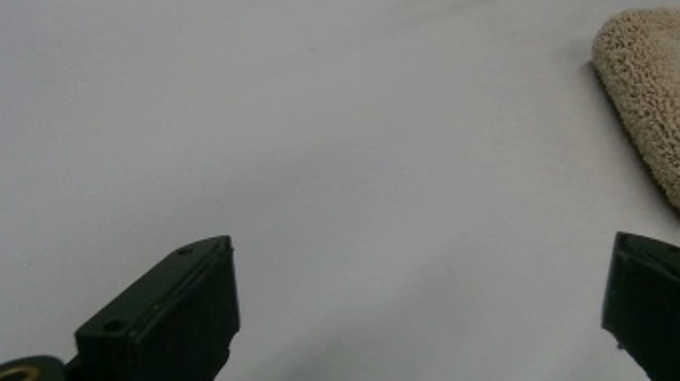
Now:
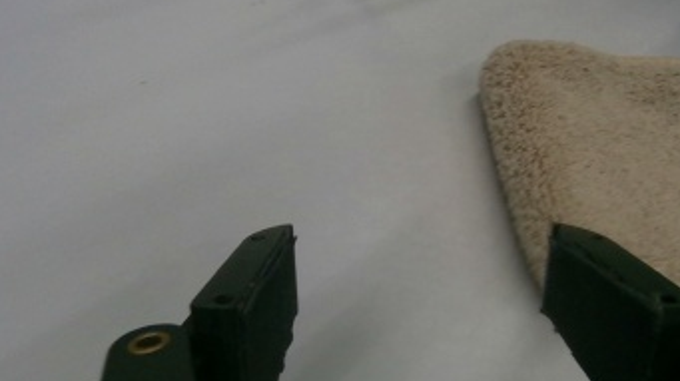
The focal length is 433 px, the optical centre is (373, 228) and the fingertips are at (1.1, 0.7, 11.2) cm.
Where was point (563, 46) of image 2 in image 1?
[676, 12]
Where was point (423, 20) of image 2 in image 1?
[529, 4]
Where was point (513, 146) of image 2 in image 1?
[641, 93]
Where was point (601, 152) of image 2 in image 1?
out of view
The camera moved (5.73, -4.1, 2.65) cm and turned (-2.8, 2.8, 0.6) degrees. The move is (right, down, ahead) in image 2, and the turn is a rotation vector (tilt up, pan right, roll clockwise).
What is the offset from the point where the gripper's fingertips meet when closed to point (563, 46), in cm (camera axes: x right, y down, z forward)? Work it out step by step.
Match in image 1: (676, 12)
Lens distortion: small
Without the rotation = (676, 12) rotated by (2.8, -2.8, -0.6) degrees = (650, -11)
Parallax in x = 650 − 563 = 87 px
Pixels from centre = 650 − 373 = 277 px
Depth = (focal length × move right − pixels from centre × move ahead) / parallax = (433 × 5.73 − 277 × 2.65) / 87 = (2481.09 − 734.05) / 87 = 1747.04 / 87 = 20.1 cm
Right of the camera = (x − centre x) × depth / focal length = (563 − 373) × 20.1 / 433 = 8.8 cm
Down from the camera = (y − centre y) × depth / focal length = (46 − 228) × 20.1 / 433 = -8.4 cm
From the fingertips = (right, down, depth) − fingertips = (8.8, -8.4, 20.1) − (1.1, 0.7, 11.2) = (7.7, -9.1, 8.9) cm
Between the fingers? no
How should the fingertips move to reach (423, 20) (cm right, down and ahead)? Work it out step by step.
Match in image 1: (529, 4)
Lens distortion: small
Without the rotation = (529, 4) rotated by (2.8, -2.8, -0.6) degrees = (507, -21)
Parallax in x = 507 − 423 = 84 px
Pixels from centre = 507 − 373 = 134 px
Depth = (focal length × move right − pixels from centre × move ahead) / parallax = (433 × 5.73 − 134 × 2.65) / 84 = (2481.09 − 355.1) / 84 = 2125.99 / 84 = 25.3 cm
Right of the camera = (x − centre x) × depth / focal length = (423 − 373) × 25.3 / 433 = 2.9 cm
Down from the camera = (y − centre y) × depth / focal length = (20 − 228) × 25.3 / 433 = -12.2 cm
From the fingertips = (right, down, depth) − fingertips = (2.9, -12.2, 25.3) − (1.1, 0.7, 11.2) = (1.8, -12.9, 14.1) cm
Between the fingers? no
